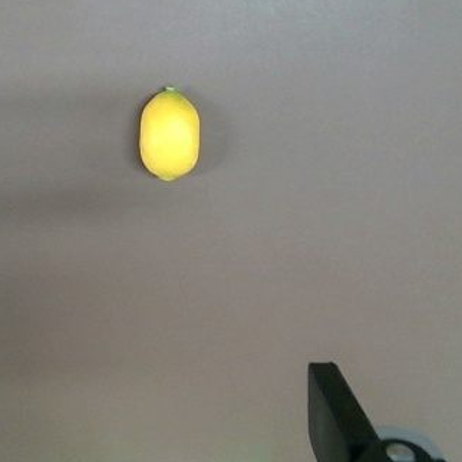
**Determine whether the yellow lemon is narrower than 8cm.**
yes

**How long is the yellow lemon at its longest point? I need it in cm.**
9.2cm

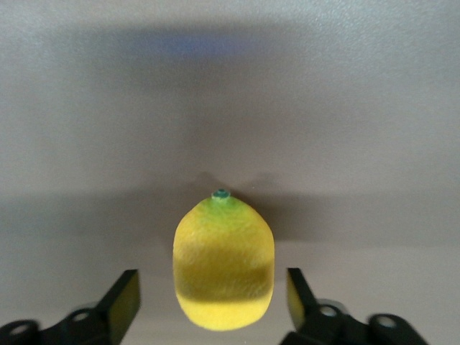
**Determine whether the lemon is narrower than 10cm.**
yes

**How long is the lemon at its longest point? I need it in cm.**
7.6cm

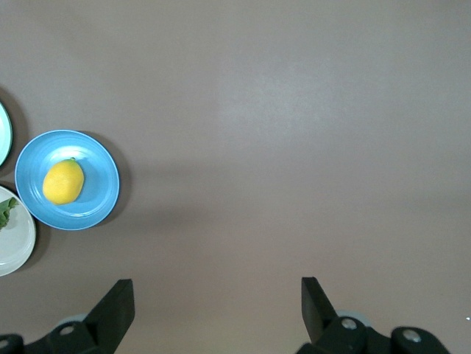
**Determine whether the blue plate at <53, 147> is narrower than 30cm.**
yes

